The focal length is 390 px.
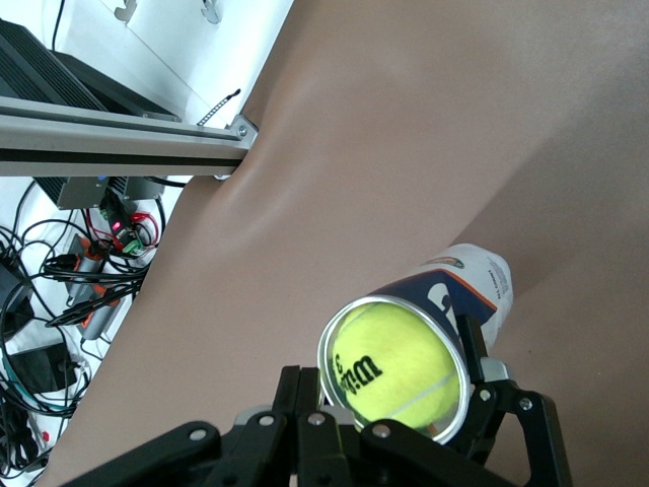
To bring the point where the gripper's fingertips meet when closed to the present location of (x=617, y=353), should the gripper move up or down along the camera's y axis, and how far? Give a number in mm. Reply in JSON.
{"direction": "down", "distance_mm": 28}

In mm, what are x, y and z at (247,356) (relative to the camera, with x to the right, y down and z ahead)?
(-100, 141, 496)

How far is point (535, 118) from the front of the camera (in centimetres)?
31.6

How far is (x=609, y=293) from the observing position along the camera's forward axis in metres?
0.311

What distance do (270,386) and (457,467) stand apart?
1.390ft

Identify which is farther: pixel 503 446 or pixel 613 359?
pixel 503 446

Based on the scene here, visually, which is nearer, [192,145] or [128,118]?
[128,118]

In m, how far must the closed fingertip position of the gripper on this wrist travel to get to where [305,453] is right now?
0.068

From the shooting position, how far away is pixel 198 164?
39.7 centimetres

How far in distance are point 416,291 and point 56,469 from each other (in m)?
0.948

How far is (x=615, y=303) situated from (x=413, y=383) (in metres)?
0.236

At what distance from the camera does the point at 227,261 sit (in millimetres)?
484

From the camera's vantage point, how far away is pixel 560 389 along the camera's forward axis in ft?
1.109

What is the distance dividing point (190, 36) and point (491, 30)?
352 mm

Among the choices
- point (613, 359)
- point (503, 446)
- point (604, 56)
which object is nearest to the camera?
point (604, 56)

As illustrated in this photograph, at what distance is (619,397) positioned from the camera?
1.044 feet

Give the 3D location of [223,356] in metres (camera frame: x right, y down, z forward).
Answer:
(-0.136, 0.147, 0.515)

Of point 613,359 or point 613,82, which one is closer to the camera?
point 613,82

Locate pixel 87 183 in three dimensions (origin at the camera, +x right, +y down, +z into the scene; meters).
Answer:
(-0.292, -0.076, 0.475)

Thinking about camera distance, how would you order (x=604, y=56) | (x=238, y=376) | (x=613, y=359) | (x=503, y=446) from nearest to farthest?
1. (x=604, y=56)
2. (x=613, y=359)
3. (x=503, y=446)
4. (x=238, y=376)

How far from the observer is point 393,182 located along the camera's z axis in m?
0.378

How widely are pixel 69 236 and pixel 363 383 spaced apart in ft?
2.192

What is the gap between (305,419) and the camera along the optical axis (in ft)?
0.383

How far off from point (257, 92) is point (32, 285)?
62.2cm

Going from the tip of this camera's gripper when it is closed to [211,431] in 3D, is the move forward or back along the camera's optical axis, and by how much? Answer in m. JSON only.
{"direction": "back", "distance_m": 0.054}

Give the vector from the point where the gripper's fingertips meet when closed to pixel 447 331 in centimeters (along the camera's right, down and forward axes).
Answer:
(6.3, -2.2, 0.6)

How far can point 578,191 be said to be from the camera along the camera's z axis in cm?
31.0
